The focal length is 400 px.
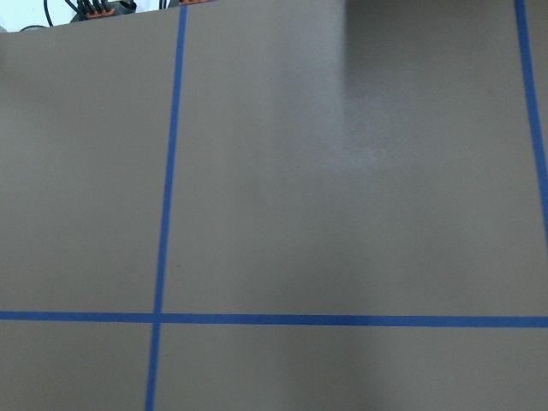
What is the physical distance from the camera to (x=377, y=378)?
380 mm

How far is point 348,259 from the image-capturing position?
0.41 metres

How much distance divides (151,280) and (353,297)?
8.83 inches

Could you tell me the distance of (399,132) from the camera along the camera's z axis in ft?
1.41

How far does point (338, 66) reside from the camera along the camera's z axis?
462 millimetres

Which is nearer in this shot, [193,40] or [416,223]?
[416,223]

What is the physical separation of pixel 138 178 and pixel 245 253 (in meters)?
0.17

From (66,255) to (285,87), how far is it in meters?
0.33

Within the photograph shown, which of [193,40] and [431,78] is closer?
[431,78]

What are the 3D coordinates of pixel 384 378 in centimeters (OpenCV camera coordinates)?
(10.4, 16.7, 37.9)

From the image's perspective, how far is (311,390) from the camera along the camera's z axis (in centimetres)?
38.9

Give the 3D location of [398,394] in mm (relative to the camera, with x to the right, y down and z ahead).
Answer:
(117, 180, 374)

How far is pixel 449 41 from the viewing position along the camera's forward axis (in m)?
0.44

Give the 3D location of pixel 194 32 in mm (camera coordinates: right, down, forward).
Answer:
(-104, -222, 513)

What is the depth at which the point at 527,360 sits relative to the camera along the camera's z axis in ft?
1.18

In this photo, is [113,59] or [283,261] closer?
[283,261]

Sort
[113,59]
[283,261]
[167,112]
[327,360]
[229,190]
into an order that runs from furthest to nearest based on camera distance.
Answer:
1. [113,59]
2. [167,112]
3. [229,190]
4. [283,261]
5. [327,360]

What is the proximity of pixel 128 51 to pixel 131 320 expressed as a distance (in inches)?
13.60

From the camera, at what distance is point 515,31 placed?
430mm

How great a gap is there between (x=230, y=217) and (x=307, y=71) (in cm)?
19.4

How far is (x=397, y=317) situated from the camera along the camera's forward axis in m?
0.39

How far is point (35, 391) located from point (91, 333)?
9.0cm

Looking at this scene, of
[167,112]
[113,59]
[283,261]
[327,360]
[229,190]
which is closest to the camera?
[327,360]
